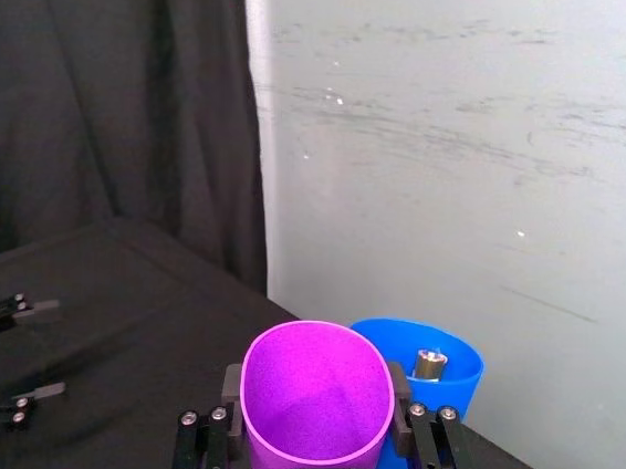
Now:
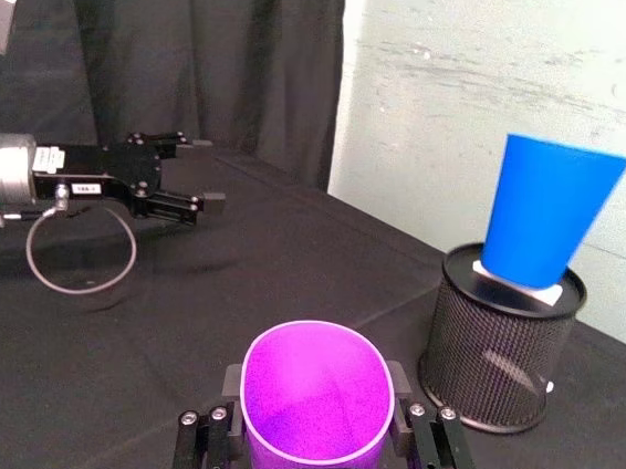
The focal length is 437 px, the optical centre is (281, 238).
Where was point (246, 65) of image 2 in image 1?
[151, 132]
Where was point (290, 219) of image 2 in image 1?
[193, 331]
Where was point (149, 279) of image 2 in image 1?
[9, 467]
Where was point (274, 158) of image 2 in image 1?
[202, 219]
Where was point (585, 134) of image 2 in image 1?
[508, 183]
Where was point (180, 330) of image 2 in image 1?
out of view
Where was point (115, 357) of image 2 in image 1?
out of view
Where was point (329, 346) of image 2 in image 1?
moved
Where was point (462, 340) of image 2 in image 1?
out of view
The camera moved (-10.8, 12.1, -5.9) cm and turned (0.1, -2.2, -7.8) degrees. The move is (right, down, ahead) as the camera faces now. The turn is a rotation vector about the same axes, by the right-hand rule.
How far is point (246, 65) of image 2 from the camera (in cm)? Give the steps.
In image 1: (151, 132)
Lens distortion: small
With the camera's turn undone = (151, 132) rotated by (-0.1, 2.2, 7.8) degrees = (184, 118)
Shift in x = 184 - 246 = -62 px
Pixels from centre = 184 - 281 = -97 px
Depth = (focal length * move right - pixels from centre * move ahead) / shift = (437 * (-10.8) - (-97) * (-5.9)) / (-62) = (-4719.6 - 572.3) / (-62) = -5291.9 / (-62) = 85.4 cm
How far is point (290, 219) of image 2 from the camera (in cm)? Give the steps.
In image 1: (193, 331)
Lens distortion: small
With the camera's turn undone = (193, 331) rotated by (-0.1, 2.2, 7.8) degrees = (199, 320)
Shift in y = 320 - 219 = 101 px
Pixels from centre = 320 - 238 = 82 px
Depth = (focal length * move down - pixels from centre * move ahead) / shift = (437 * 12.1 - 82 * (-5.9)) / 101 = (5287.7 - (-483.8)) / 101 = 5771.5 / 101 = 57.1 cm
